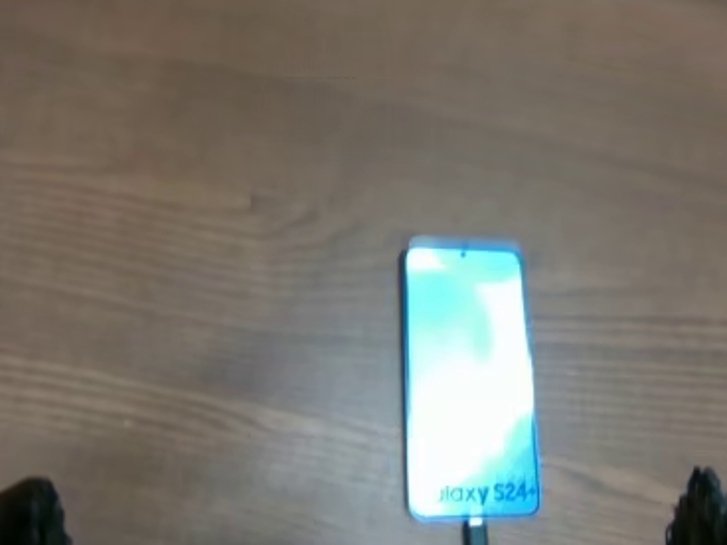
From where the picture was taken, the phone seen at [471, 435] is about 14.3 inches away.
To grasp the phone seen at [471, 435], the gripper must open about 3.0 inches.
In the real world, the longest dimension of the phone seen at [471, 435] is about 6.3 inches.
